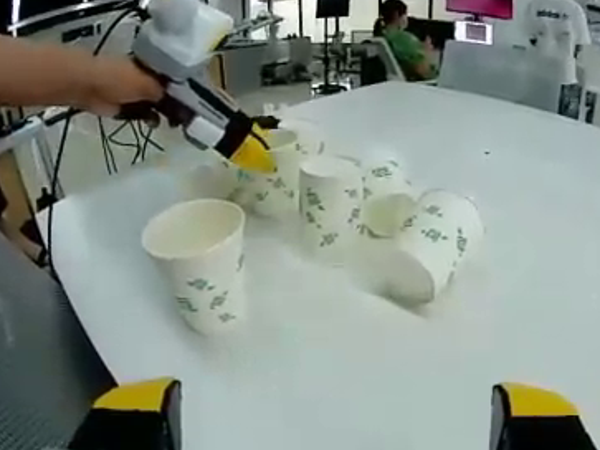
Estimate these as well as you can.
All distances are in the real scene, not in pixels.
Could you work out the distance between point <547, 174> and point <242, 440>? 0.562 m.
How far is point <544, 245> away from point <106, 9>? 6.623 m.
Guess how far point <106, 9> is from the lens. 4.446 m.
Find the real distance, not the image one, between point <533, 136> and point <144, 113>. 0.749 m.
